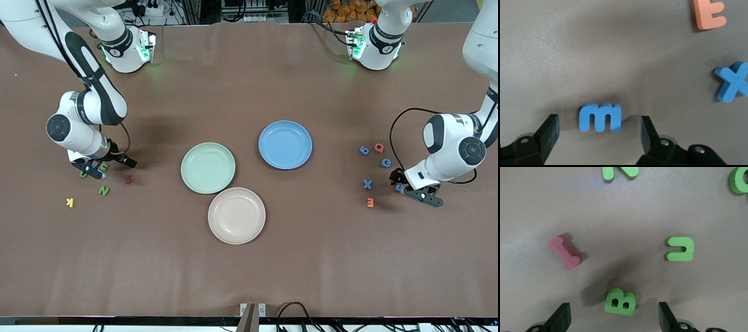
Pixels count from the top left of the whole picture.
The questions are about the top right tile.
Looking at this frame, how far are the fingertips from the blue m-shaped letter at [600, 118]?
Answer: 0.019 metres.
